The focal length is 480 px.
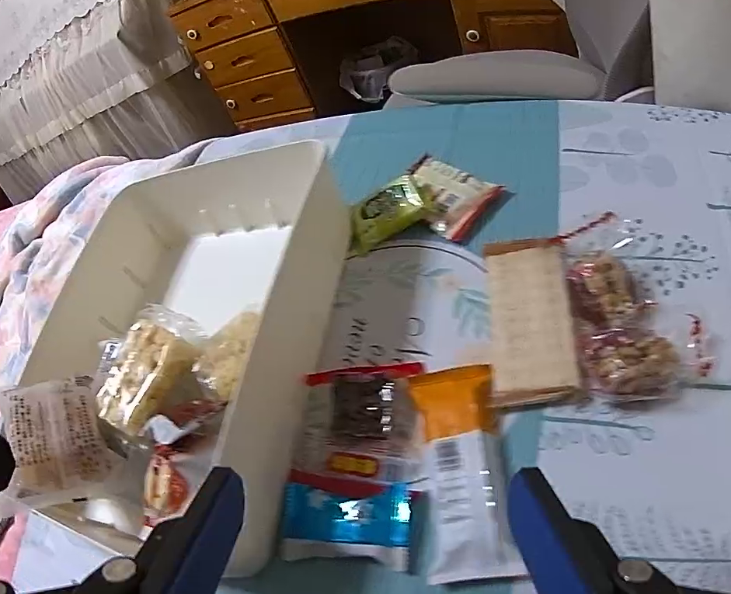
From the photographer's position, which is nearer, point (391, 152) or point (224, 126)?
point (391, 152)

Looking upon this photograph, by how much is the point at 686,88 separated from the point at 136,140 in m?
1.709

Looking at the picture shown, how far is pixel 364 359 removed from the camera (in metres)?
0.334

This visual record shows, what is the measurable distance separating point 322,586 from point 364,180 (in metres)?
0.352

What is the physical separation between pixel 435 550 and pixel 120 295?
0.377 m

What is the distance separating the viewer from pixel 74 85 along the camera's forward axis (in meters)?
1.388

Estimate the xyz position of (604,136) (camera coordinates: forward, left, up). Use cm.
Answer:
(39.4, -22.5, 15.9)

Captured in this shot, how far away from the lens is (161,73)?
137.3cm

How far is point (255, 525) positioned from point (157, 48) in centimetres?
158.8

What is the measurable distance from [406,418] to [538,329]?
102 mm

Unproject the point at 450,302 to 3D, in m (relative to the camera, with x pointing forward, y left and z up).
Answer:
(0.339, -0.061, -0.004)

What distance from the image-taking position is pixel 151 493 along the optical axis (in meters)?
0.253

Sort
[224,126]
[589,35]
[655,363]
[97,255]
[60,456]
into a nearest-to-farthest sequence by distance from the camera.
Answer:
[655,363] < [60,456] < [97,255] < [589,35] < [224,126]

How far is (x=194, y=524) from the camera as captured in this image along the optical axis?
86 millimetres

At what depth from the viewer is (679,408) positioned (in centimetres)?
24.2

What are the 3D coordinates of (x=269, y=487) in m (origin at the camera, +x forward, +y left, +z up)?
(0.268, 0.059, -0.114)

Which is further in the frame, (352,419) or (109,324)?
(109,324)

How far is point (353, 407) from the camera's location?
293mm

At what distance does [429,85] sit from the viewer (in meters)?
0.486

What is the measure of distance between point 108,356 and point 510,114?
44.7 centimetres

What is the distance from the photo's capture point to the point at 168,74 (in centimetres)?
139.3

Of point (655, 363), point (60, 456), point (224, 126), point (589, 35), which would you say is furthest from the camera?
point (224, 126)
